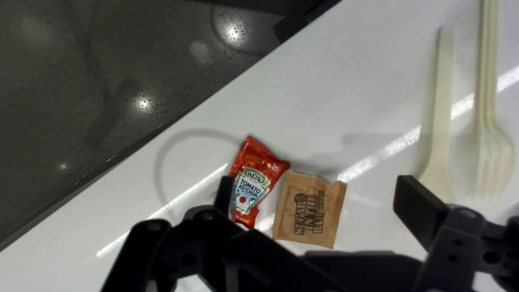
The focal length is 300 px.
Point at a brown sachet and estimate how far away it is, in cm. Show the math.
Position in the image: (309, 211)
Edge pixels: (302, 243), (316, 175)
Span in the image = √((316 - 302)² + (243 - 175)²) = 69 px
Real span ≈ 5.7 cm
Distance from the camera = focal length × real span / span in the image = 300 × 5.7 / 69 = 24.8 cm
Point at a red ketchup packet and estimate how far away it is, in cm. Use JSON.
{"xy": [255, 183], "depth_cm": 23.4}
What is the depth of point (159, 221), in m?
0.110
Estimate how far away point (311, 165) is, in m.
0.235
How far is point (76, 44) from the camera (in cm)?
112.6
